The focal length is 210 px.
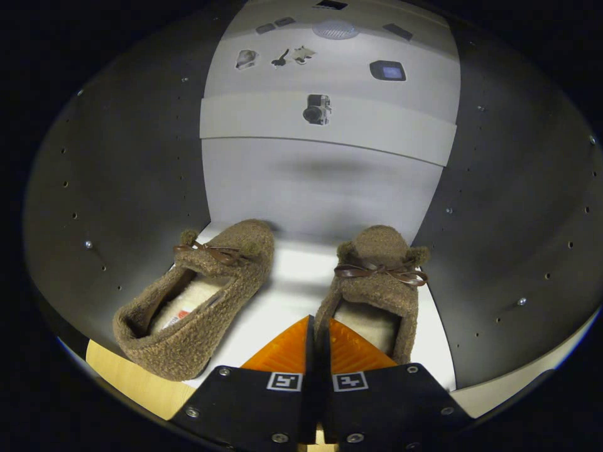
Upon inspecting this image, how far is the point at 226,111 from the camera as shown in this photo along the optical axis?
0.223 metres

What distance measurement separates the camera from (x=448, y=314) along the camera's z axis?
16.9cm

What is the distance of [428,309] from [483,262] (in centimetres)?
10.0

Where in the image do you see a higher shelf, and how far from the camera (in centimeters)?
(399, 134), 21.1 centimeters

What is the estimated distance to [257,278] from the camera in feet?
0.607

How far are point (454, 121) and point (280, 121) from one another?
231 mm

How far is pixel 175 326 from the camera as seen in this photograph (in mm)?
97

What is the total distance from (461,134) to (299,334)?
299 mm

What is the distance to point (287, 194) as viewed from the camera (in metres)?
0.281

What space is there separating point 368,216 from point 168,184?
0.891 ft

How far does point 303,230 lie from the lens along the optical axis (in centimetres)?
30.9

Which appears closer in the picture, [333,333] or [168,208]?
[333,333]

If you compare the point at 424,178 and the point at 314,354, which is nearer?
the point at 314,354

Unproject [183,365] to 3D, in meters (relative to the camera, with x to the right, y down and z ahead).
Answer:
(-0.082, 0.103, 0.087)

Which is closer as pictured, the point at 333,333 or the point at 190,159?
the point at 333,333

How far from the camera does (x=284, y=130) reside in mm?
232

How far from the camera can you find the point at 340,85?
19.1 centimetres

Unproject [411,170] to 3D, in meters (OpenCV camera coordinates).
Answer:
(0.142, -0.086, 0.234)
